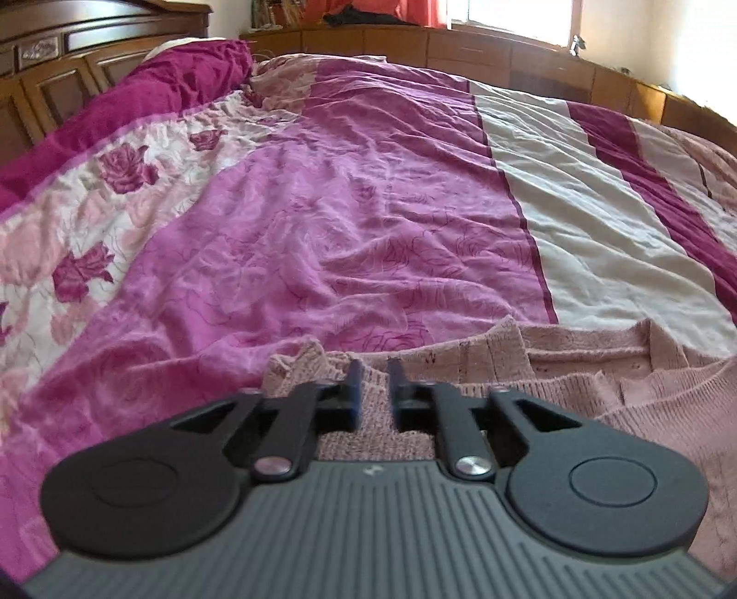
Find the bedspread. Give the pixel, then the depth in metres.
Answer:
(368, 207), 0.395 metres

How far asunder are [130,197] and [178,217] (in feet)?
0.46

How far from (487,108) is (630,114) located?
199.2cm

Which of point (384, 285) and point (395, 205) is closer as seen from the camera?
point (384, 285)

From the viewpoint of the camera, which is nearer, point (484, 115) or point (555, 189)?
point (555, 189)

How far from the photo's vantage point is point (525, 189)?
0.44 meters

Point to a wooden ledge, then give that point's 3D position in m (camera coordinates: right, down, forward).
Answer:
[460,46], at (0.546, -1.472, 1.707)

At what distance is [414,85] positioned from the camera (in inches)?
30.80

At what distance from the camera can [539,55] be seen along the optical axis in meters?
1.67

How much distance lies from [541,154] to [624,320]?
40.5cm

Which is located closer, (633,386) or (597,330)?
(633,386)

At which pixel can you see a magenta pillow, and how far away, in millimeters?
(184, 74), 672 millimeters

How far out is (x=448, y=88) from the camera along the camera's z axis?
78.7cm

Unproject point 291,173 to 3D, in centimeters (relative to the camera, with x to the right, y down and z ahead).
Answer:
(-11.4, -15.5, 45.7)

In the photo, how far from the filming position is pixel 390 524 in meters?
0.04

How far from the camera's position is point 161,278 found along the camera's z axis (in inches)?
11.41

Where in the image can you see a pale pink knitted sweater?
[575, 382]

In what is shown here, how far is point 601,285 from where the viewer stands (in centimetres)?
30.0

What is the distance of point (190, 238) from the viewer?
337 millimetres

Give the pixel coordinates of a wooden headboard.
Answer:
(46, 69)

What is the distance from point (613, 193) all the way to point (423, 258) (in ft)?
1.32

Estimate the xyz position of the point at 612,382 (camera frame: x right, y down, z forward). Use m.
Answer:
(0.185, 0.076, 0.209)
